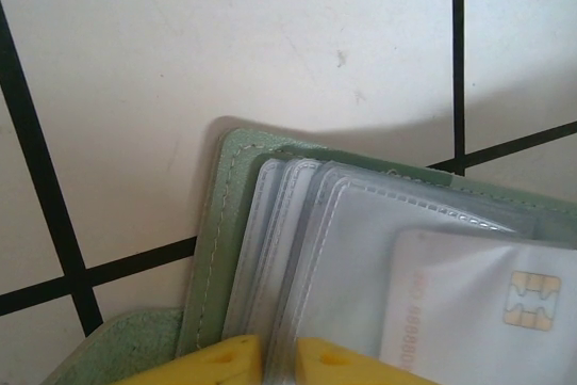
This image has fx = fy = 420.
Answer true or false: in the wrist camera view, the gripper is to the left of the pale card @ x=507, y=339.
true

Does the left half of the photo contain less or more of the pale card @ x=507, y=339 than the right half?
less

